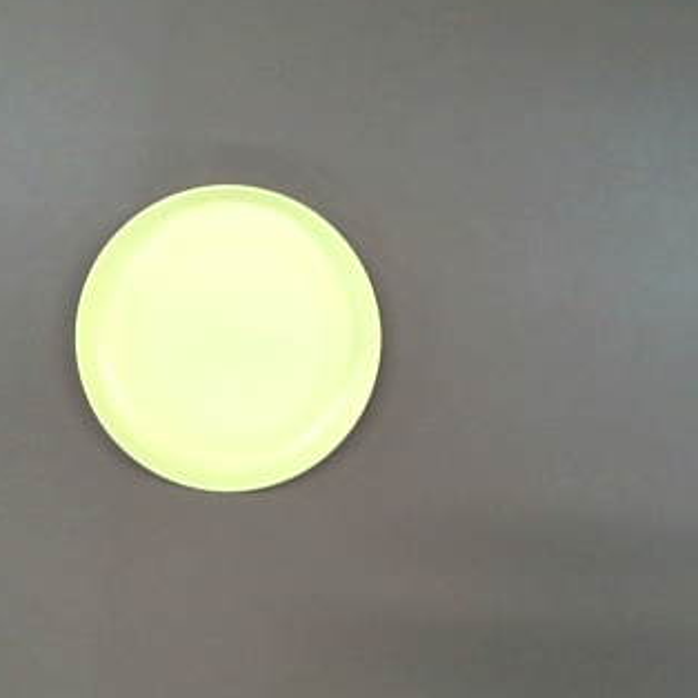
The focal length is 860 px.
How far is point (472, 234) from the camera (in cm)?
52.8
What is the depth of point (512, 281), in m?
0.53
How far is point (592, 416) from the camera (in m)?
0.55
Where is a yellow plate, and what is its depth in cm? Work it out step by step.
Pixel: (227, 312)
Endpoints: (227, 185), (227, 490)
Span in pixels = 490 − 185 = 305 px
Physical span ≈ 18.6 cm
Depth = focal length × physical span / span in pixels = 860 × 18.6 / 305 = 52.4 cm
